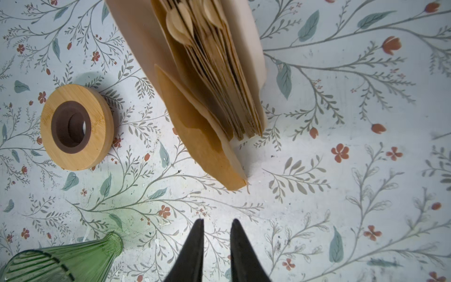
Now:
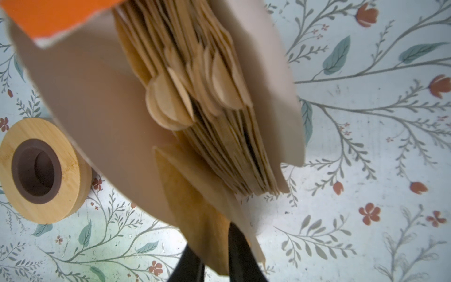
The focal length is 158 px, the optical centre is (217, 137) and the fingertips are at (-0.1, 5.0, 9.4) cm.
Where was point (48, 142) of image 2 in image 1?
[81, 103]
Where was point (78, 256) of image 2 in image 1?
[99, 205]
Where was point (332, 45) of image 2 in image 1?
[305, 18]
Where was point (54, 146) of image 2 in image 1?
[86, 105]
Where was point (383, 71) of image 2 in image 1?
[346, 36]
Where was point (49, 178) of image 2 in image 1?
[79, 137]
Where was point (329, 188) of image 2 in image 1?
[306, 133]
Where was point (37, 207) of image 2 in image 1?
[70, 156]
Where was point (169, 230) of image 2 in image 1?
[176, 178]
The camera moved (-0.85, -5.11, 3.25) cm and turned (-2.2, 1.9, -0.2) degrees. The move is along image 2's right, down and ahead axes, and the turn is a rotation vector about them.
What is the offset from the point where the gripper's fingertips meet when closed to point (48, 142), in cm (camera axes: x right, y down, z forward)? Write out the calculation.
Same point in image 1: (81, 103)
Lens distortion: small
With the camera's turn undone = (81, 103) rotated by (2.2, -1.9, 0.2) degrees = (70, 95)
Shift in y = 95 - 142 = -47 px
Pixels from centre = 95 - 137 = -42 px
Depth = (focal length · move down - pixels from centre · move ahead) / shift = (158 · (-5.11) - (-42) · 3.25) / (-47) = (-807.38 - (-136.5)) / (-47) = -670.88 / (-47) = 14.3 cm
Right of the camera = (x - centre x) · depth / focal length = (48 - 217) · 14.3 / 158 = -15.3 cm
Down from the camera = (y - centre y) · depth / focal length = (142 - 137) · 14.3 / 158 = 0.5 cm
Offset = (right, down, depth) - fingertips = (-15.3, 0.5, 14.3) - (-0.1, 5.0, 9.4) = (-15.2, -4.5, 4.9) cm
Between the fingers? no
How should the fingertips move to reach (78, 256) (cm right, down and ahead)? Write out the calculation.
Same point in image 1: (99, 205)
Lens distortion: small
With the camera's turn undone = (99, 205) rotated by (2.2, -1.9, 0.2) degrees = (92, 199)
Shift in y = 199 - 256 = -57 px
Pixels from centre = 199 - 137 = 62 px
Depth = (focal length · move down - pixels from centre · move ahead) / shift = (158 · (-5.11) - 62 · 3.25) / (-57) = (-807.38 - 201.5) / (-57) = -1008.88 / (-57) = 17.7 cm
Right of the camera ≈ -15.6 cm
Down from the camera ≈ 12.5 cm
Offset = (right, down, depth) - fingertips = (-15.6, 12.5, 17.7) - (-0.1, 5.0, 9.4) = (-15.5, 7.5, 8.3) cm
Between the fingers? no
